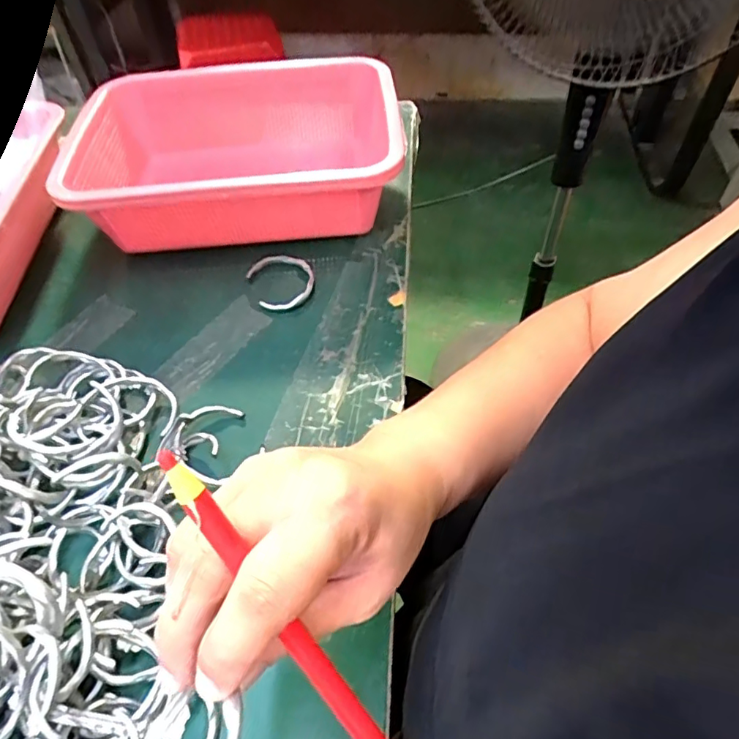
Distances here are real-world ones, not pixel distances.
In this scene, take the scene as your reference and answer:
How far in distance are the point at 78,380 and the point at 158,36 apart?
62.44 inches

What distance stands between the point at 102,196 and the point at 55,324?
0.117 m

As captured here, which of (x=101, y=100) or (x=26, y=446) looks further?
(x=101, y=100)

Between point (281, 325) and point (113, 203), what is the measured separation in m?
0.171

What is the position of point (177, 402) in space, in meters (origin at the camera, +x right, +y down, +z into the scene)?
(-0.145, 0.025, 0.409)

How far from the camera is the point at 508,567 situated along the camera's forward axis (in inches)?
7.77

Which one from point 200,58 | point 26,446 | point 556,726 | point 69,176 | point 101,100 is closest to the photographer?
point 556,726

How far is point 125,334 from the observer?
1.510 ft

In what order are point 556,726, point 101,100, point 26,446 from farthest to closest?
point 101,100, point 26,446, point 556,726

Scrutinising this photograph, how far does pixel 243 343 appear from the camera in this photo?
44.6 centimetres

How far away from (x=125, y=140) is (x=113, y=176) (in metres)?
0.047

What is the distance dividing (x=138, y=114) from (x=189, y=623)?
1.812ft

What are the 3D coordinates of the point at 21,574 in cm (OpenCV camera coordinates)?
(-16.7, 9.9, 26.0)

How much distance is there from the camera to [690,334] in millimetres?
192

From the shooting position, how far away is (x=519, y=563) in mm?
194

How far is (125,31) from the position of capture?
1580mm

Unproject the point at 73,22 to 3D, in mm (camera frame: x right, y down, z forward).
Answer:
(-767, -899, 1402)

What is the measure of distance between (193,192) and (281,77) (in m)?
0.211

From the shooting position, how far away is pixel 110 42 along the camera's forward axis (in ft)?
5.283

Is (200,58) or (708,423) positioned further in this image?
(200,58)

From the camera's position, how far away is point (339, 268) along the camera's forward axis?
0.494m

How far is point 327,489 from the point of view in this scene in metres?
0.180
